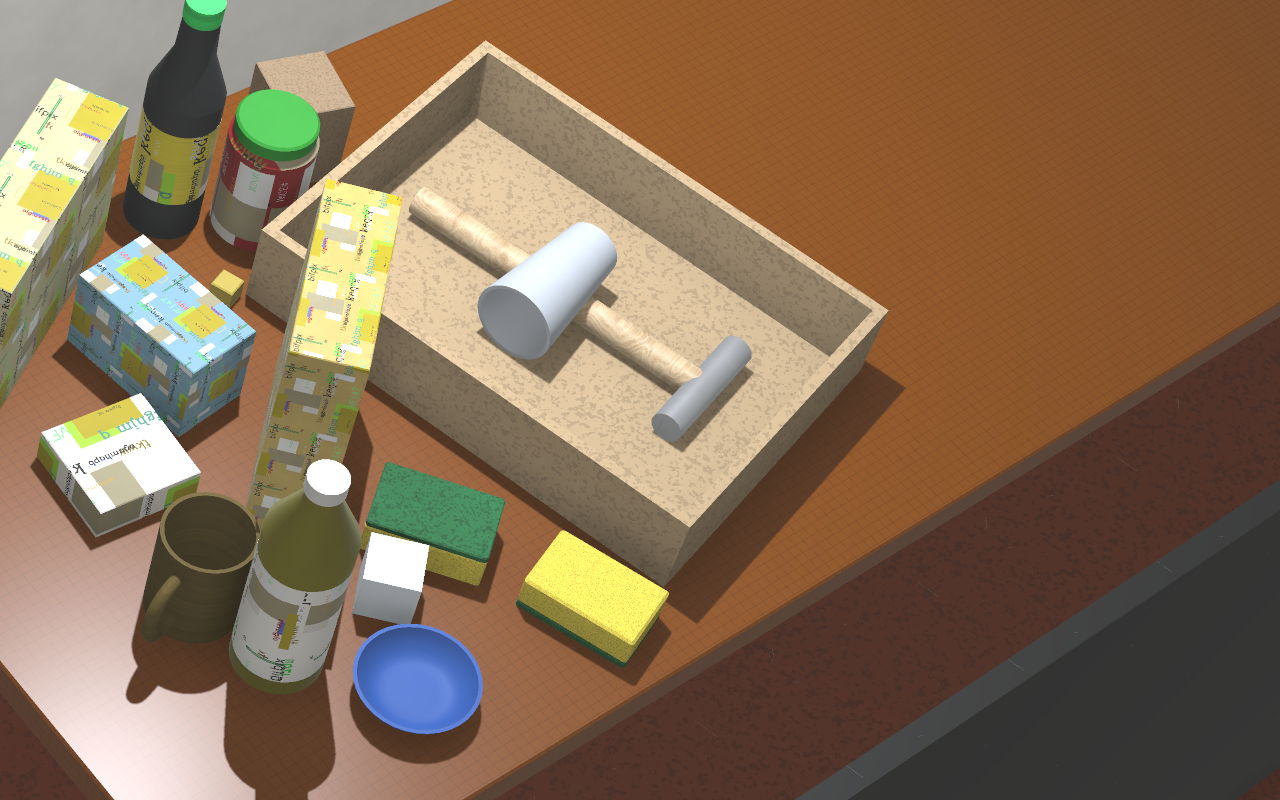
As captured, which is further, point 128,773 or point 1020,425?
point 1020,425

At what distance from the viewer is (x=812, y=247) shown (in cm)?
275.2

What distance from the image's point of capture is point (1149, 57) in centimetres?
301.7

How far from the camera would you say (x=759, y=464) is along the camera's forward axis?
2.527 meters

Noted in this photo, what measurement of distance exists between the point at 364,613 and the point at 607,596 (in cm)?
17.8

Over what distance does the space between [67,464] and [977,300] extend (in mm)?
802

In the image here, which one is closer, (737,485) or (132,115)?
(737,485)

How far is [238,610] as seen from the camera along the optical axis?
232.3cm

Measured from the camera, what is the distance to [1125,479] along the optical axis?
3.515 m

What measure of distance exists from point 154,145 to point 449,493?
351 millimetres

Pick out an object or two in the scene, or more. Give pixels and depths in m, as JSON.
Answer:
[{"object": "box", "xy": [118, 464], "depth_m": 2.390}]

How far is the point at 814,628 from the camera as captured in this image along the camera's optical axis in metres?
3.280

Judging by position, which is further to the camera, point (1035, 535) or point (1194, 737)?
point (1035, 535)

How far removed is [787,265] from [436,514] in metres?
0.391

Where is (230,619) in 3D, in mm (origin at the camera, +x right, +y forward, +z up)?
(-290, 2343, -155)

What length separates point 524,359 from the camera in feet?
8.495

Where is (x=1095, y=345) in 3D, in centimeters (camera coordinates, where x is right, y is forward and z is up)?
(38.0, 276.4, 4.5)

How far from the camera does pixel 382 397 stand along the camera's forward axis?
2532 mm
